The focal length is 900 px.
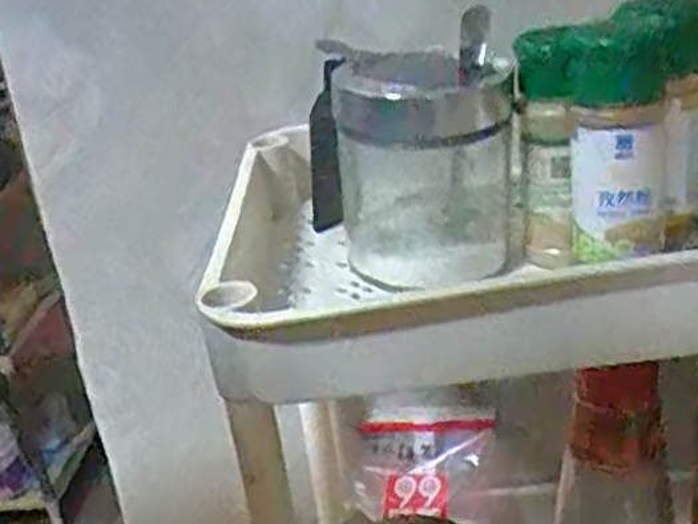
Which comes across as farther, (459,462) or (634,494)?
(459,462)

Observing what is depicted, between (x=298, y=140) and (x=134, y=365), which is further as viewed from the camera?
(x=134, y=365)

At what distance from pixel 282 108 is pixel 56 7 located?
129 mm

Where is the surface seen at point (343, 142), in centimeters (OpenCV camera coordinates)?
(-0.2, -5.2, 39.6)

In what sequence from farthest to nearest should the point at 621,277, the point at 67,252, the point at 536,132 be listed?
the point at 67,252, the point at 536,132, the point at 621,277

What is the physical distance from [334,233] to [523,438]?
22.1cm

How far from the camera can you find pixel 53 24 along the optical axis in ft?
1.59

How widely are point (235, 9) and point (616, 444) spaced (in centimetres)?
28.8

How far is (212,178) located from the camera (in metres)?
0.52

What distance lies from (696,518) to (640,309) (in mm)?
134

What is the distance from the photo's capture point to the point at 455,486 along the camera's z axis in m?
0.60

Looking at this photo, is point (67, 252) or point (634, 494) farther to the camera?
point (67, 252)

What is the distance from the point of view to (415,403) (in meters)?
0.60

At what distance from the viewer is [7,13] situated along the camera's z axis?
485mm

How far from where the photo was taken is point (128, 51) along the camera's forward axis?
0.49m

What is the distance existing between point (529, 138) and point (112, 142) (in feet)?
0.78

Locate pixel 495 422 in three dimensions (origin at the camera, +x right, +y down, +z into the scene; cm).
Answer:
(9.5, 10.4, 57.9)

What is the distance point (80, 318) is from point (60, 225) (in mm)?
63

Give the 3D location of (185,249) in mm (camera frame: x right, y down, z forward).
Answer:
(-98, -8, 543)

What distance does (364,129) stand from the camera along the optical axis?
37.3 centimetres

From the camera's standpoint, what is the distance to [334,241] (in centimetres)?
44.3

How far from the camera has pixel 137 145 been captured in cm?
50.9

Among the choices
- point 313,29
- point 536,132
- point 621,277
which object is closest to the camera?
point 621,277
